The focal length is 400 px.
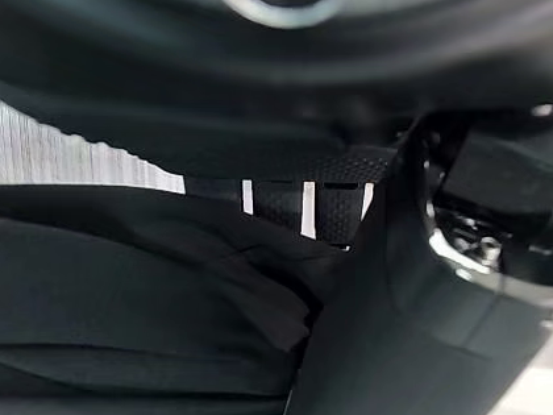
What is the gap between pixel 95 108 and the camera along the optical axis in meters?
0.067

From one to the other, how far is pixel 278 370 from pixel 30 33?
0.079 m

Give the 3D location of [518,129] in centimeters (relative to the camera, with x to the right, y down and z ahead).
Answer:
(3.6, -1.2, 5.8)

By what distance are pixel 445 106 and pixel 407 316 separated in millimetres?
34

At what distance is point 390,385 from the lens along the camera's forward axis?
0.070m

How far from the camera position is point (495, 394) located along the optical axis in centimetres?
6.7

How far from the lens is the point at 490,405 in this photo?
6.9cm

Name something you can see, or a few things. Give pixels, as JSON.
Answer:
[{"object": "black garment", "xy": [79, 360]}]

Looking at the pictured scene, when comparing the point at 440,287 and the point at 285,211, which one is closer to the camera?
the point at 440,287

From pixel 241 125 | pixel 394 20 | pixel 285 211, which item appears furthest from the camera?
pixel 285 211

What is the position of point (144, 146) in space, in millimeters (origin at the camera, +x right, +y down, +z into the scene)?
(-24, -11, 79)

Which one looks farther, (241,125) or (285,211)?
(285,211)

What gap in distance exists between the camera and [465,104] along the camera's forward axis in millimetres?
60

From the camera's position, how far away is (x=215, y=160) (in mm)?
88

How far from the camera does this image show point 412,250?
0.061m

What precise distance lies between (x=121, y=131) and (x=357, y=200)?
6.6 centimetres

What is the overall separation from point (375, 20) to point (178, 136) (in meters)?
0.038

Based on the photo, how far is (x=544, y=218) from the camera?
0.203ft
